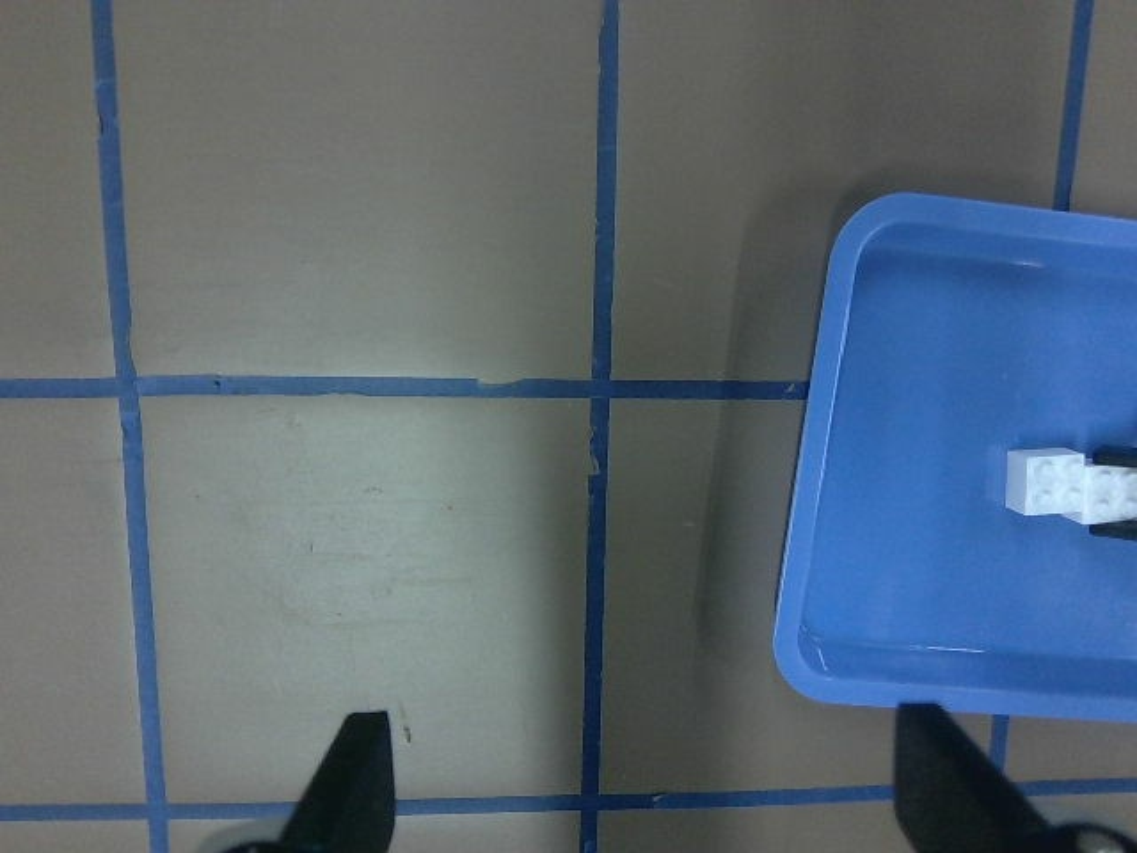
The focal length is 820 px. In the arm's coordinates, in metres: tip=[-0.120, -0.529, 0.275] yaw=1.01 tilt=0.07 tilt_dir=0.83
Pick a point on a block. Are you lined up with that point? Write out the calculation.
Block: at (1043, 478)
Spot straight below the gripper: (563, 472)
Offset right in the image ≈ 0.253 m
Offset up in the image ≈ -0.008 m
Image right, in the arm's axes = (cos(yaw), sin(yaw)) = (cos(1.01), sin(1.01)) = (0.532, 0.847)
Image up, in the arm's axes = (-sin(yaw), cos(yaw)) = (-0.847, 0.532)
Move = offset right × image right + offset up × image up = 0.253 × (0.532, 0.847) + (-0.008) × (-0.847, 0.532) = (0.141, 0.210) m
New position = tip + move = (-0.120, -0.529) + (0.141, 0.210) = (0.021, -0.319) m
Distance to move = √(0.141² + 0.210²) = 0.253 m
Lined up (within 0.02 m)? 0.253 ≥ 0.02, so no
